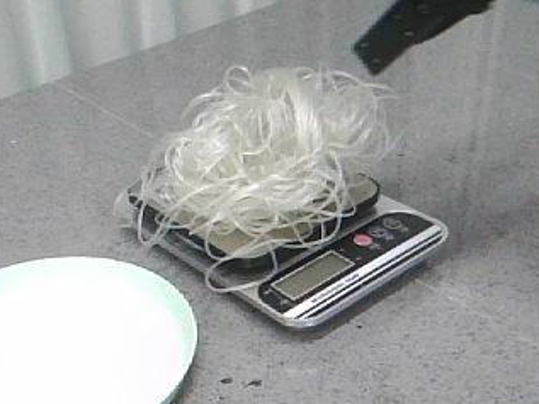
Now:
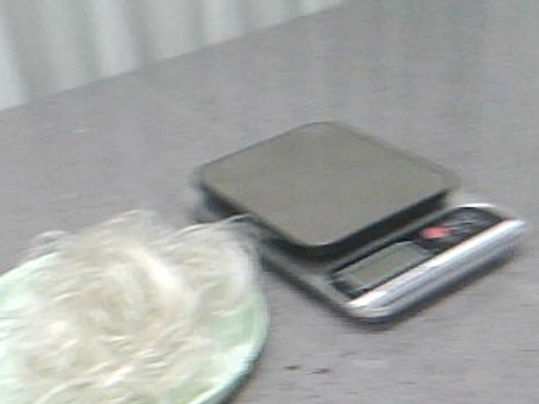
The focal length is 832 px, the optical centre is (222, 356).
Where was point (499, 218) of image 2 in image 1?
[423, 223]
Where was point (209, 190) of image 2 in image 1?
[144, 203]
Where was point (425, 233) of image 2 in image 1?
[356, 240]
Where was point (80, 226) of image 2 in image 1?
[14, 243]
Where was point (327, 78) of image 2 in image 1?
hidden
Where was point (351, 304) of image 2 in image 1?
[282, 315]
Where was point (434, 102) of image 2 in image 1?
hidden
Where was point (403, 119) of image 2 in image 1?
hidden
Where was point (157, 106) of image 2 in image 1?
[89, 114]
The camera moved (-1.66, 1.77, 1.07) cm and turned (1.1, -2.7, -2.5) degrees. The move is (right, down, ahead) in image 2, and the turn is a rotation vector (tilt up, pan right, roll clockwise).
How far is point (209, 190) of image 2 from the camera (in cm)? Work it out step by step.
Same point in image 1: (144, 203)
Lens distortion: small
With the camera's turn undone = (144, 203) rotated by (-1.1, 2.7, 2.5) degrees = (190, 218)
Parallax in y = 218 - 190 = 28 px
Pixels from centre = 218 - 356 = -138 px
Depth = (focal length * move down - pixels from centre * move ahead) / parallax = (832 * 1.77 - (-138) * 1.07) / 28 = (1472.64 - (-147.66)) / 28 = 1620.3 / 28 = 57.9 cm
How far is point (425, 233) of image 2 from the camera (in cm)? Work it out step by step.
Same point in image 1: (356, 240)
Lens distortion: small
With the camera's turn undone = (356, 240) rotated by (-1.1, 2.7, 2.5) degrees = (401, 262)
Parallax in y = 262 - 233 = 29 px
Pixels from centre = 262 - 356 = -94 px
Depth = (focal length * move down - pixels from centre * move ahead) / parallax = (832 * 1.77 - (-94) * 1.07) / 29 = (1472.64 - (-100.58)) / 29 = 1573.22 / 29 = 54.2 cm
